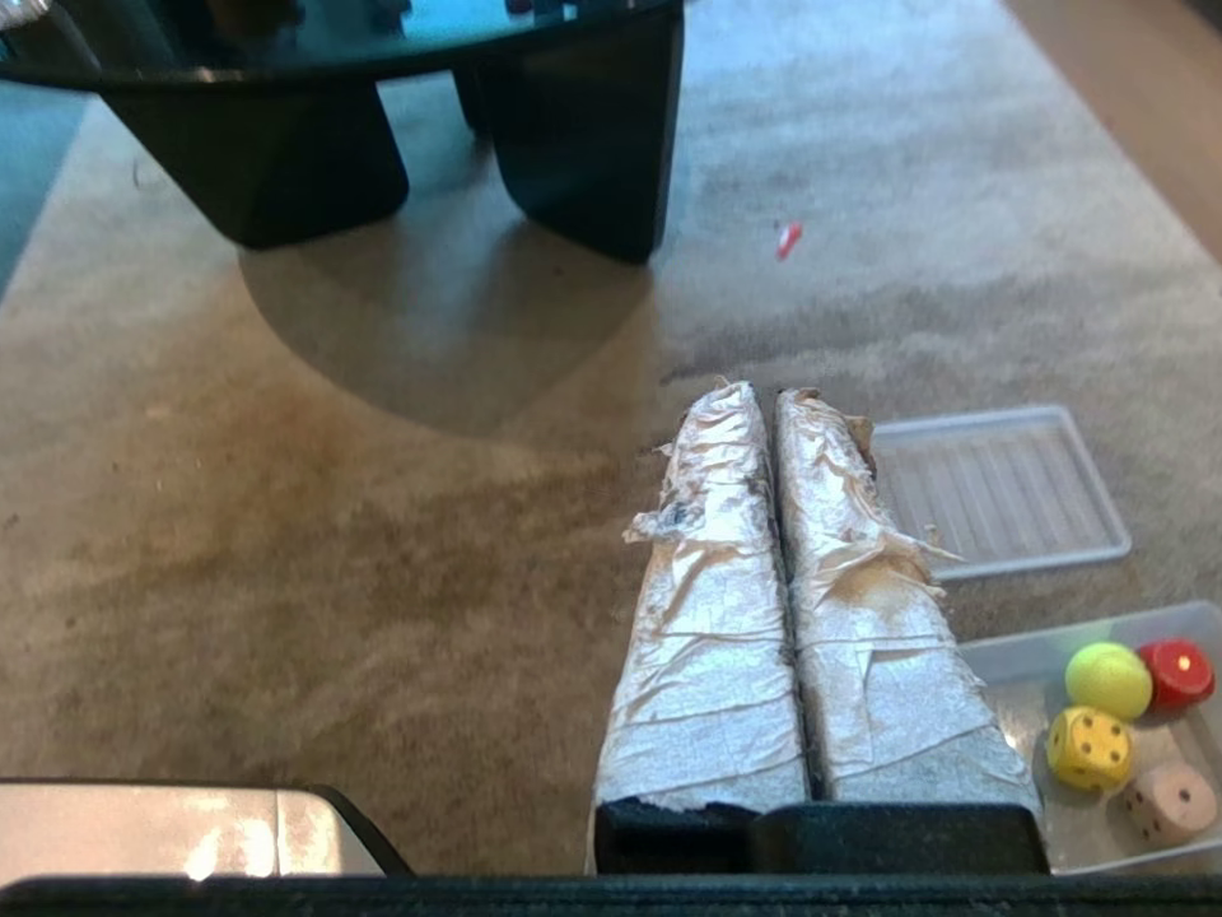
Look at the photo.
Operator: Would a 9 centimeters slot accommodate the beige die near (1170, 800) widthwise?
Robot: yes
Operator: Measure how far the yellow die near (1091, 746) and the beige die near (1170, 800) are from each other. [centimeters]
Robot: Around 6.5 centimeters, point to point.
